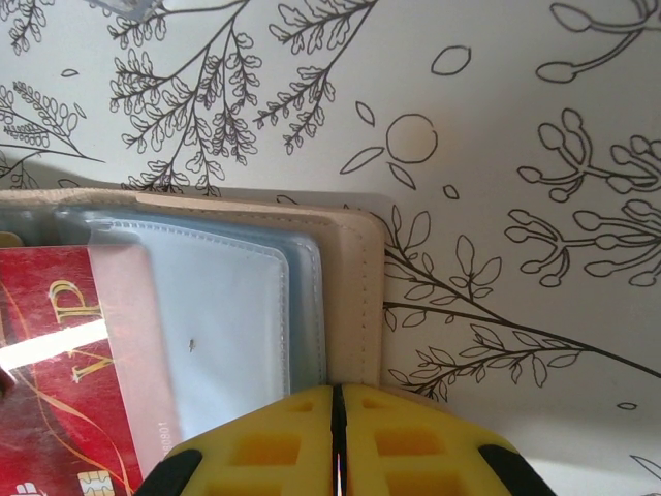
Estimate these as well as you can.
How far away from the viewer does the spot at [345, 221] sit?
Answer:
3.1 in
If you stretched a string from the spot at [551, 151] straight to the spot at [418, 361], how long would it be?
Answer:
1.9 in
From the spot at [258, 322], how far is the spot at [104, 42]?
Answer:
2.6 in
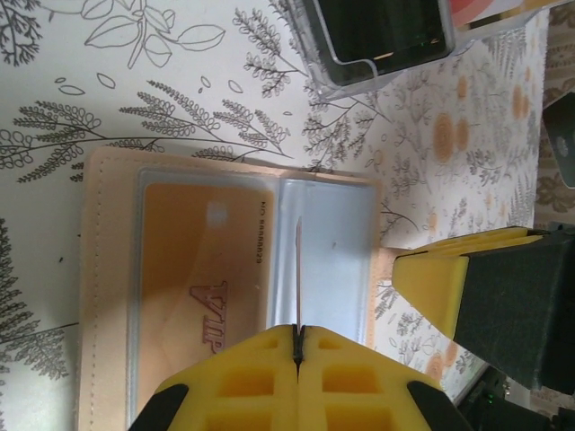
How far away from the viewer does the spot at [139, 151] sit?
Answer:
4.3 in
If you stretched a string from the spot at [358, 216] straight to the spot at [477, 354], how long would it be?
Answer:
3.3 in
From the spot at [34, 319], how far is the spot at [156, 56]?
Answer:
3.5 in
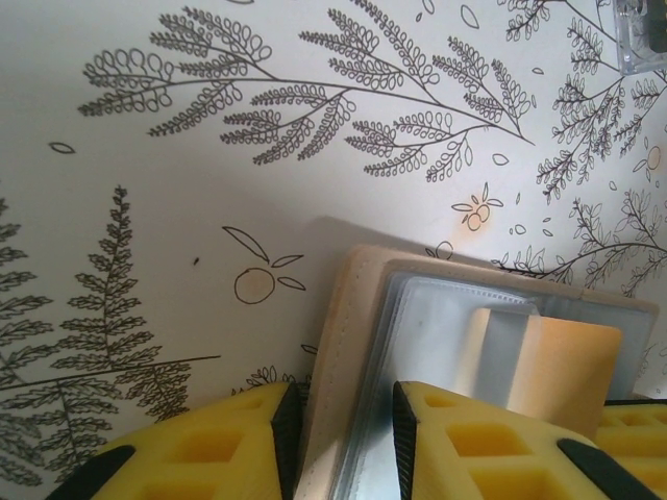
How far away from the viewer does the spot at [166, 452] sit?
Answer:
2.5 in
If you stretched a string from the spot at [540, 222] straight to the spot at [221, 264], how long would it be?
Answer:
3.9 in
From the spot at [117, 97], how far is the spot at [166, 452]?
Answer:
2.3 in
